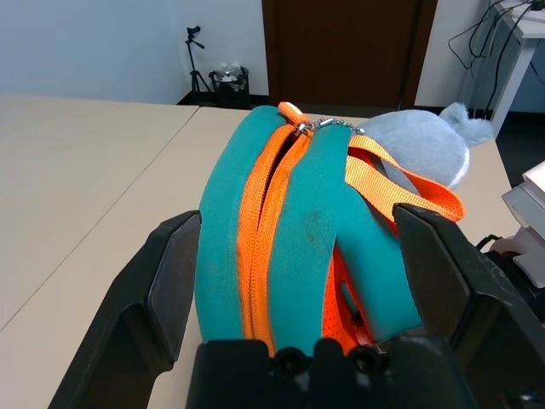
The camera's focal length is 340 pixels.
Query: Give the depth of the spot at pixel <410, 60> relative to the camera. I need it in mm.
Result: About 1962 mm.
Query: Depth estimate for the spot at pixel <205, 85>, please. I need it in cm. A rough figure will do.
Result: Its depth is about 244 cm.
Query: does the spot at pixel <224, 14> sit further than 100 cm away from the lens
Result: yes
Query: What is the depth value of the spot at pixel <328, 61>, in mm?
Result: About 2123 mm.
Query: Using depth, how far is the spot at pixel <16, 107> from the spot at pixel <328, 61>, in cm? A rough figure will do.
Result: Around 178 cm, point to point.
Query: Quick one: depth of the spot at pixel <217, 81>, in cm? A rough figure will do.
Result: Depth: 231 cm.
